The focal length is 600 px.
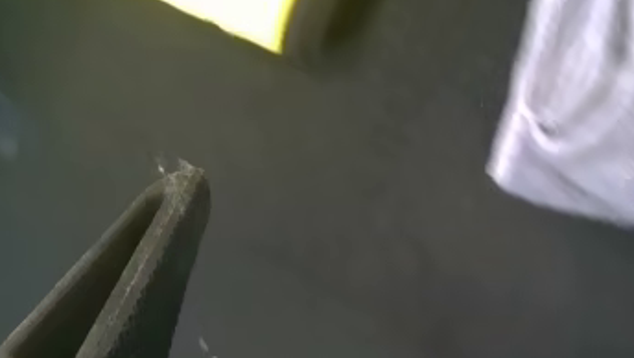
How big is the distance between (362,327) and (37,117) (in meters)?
0.179

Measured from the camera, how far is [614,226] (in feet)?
0.750

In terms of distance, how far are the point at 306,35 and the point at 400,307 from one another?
0.121 meters

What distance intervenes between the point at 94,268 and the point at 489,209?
18.0cm

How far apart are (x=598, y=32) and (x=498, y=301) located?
0.391 ft

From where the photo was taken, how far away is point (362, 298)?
26.1 centimetres

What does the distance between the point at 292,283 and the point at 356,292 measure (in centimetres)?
3.0

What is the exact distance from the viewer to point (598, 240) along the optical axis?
0.231m

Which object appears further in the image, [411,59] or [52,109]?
[52,109]

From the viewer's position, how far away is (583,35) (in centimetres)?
17.8

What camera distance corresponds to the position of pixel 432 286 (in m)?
0.252

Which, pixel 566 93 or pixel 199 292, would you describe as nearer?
pixel 566 93

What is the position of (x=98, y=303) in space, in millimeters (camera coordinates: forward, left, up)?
(94, 33, -19)

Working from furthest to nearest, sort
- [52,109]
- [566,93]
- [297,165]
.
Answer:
[52,109], [297,165], [566,93]

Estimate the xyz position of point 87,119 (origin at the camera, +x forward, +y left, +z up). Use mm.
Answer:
(287, 104, 27)

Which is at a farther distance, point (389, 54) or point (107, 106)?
point (107, 106)

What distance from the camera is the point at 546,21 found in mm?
190

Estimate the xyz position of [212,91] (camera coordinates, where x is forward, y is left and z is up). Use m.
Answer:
(0.268, 0.044, 0.037)

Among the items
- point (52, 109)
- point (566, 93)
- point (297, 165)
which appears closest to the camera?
point (566, 93)

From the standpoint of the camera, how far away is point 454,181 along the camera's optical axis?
0.244m

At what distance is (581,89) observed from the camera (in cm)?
17.0

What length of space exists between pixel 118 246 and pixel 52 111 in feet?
0.701

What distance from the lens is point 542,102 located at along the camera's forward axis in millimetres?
180
